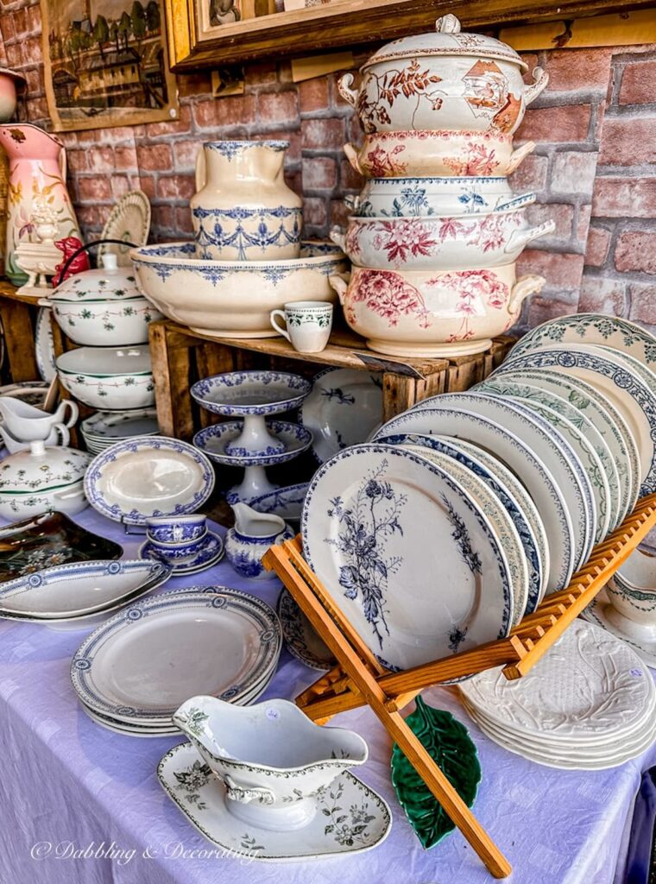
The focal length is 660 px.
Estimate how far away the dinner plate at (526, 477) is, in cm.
65.6
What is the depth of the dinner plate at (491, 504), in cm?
59.6
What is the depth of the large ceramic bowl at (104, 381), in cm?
129.1
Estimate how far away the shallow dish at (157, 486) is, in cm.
122.3
